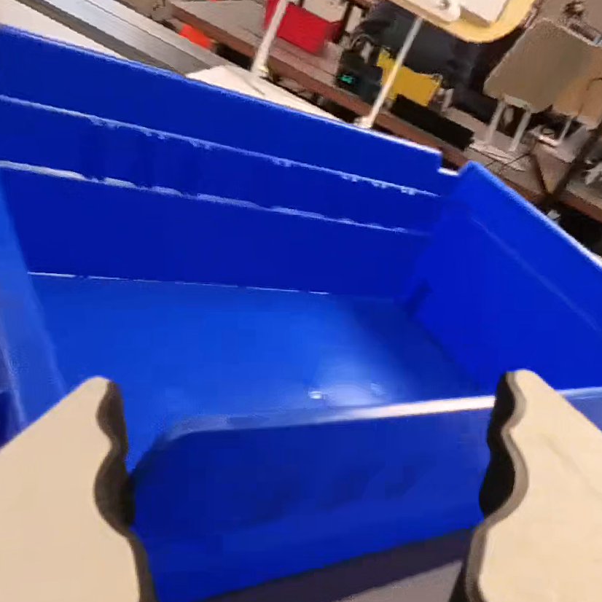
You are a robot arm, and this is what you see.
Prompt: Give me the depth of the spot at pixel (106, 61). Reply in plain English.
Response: Measured from the camera, the spot at pixel (106, 61) is 27.2 cm away.

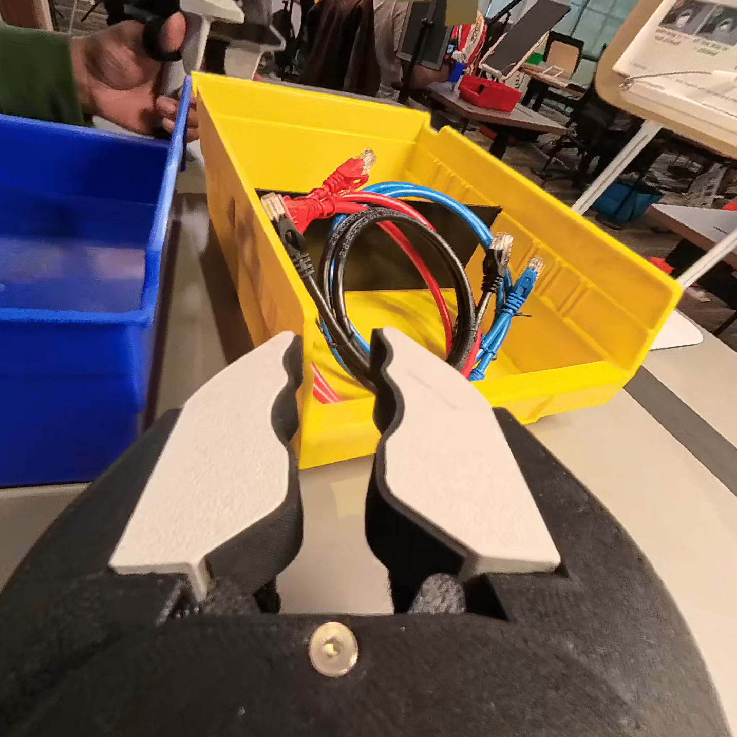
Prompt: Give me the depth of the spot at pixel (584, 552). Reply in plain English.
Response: Measured from the camera, the spot at pixel (584, 552) is 6.7 cm away.

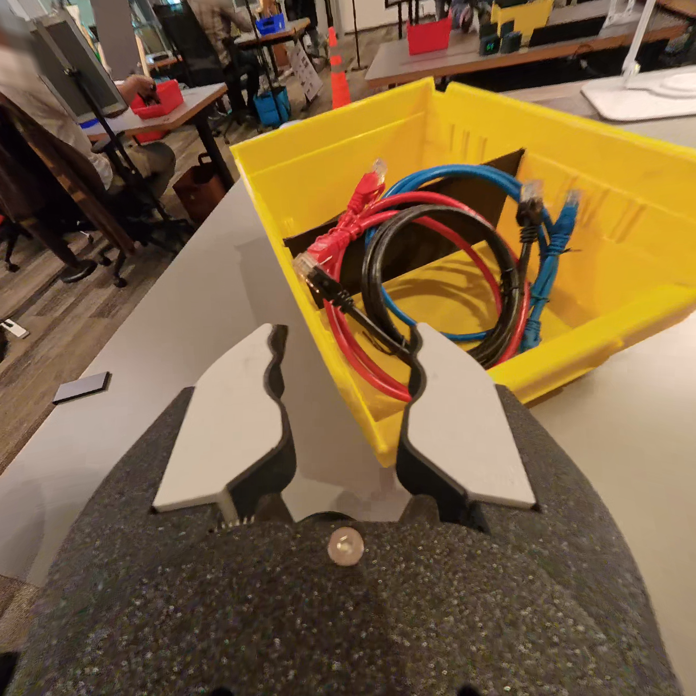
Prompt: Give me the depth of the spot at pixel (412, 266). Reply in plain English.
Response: Measured from the camera, the spot at pixel (412, 266) is 26.9 cm away.

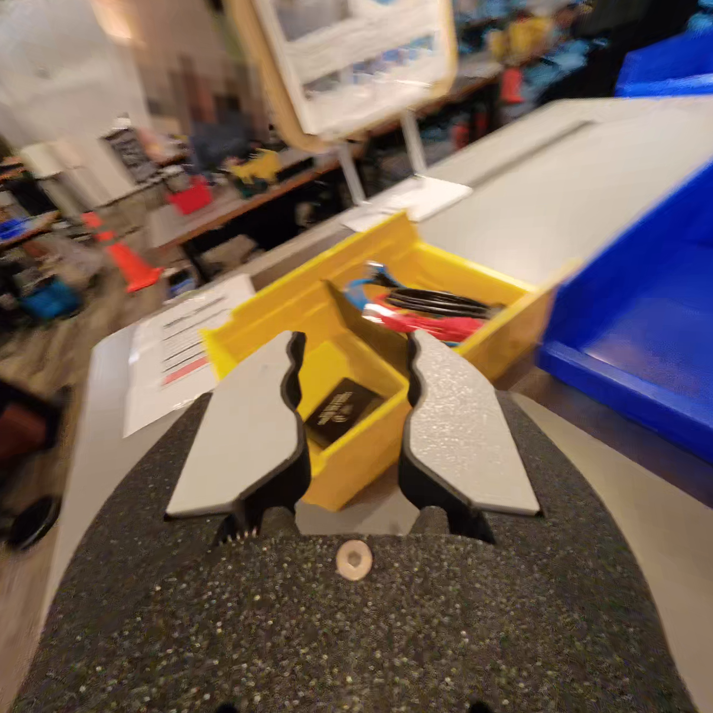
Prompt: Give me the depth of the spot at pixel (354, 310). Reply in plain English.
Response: Measured from the camera, the spot at pixel (354, 310) is 30.3 cm away.

